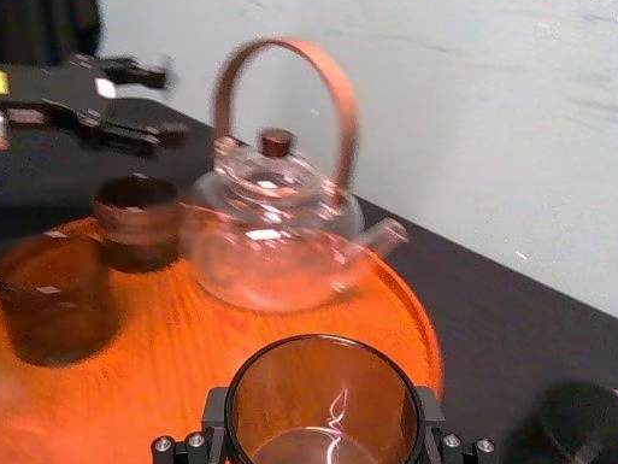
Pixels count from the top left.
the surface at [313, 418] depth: 19.8cm.
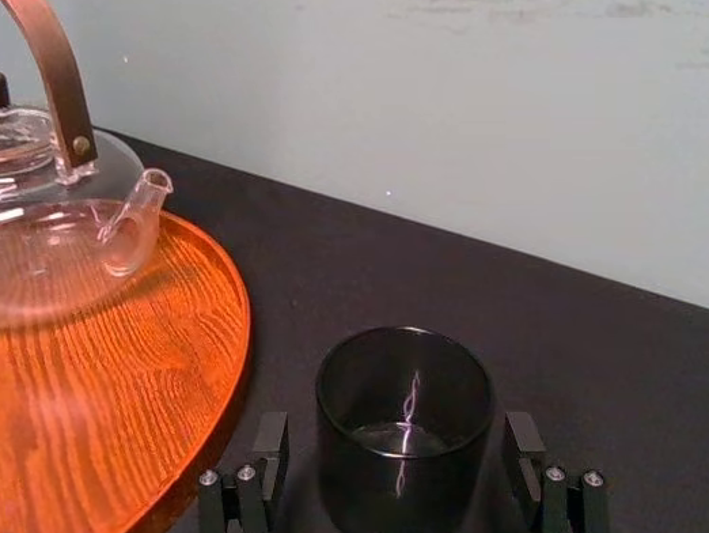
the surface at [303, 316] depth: 32.2cm.
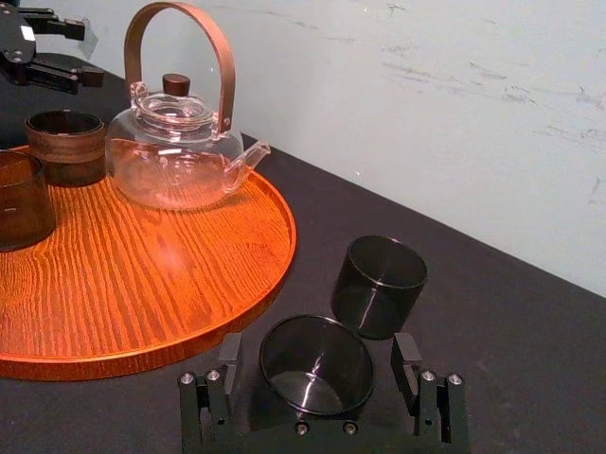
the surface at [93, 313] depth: 26.5cm.
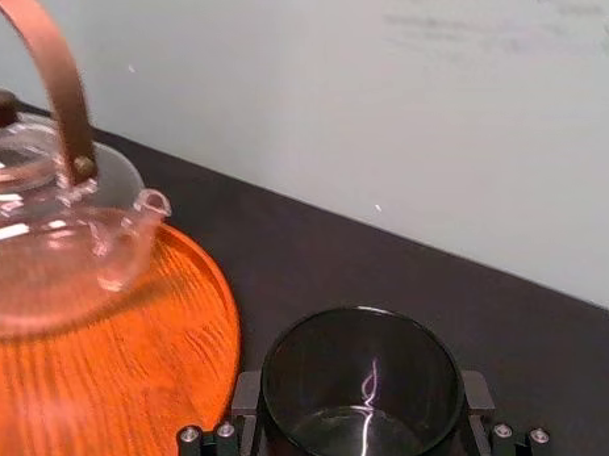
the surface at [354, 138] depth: 41.7cm.
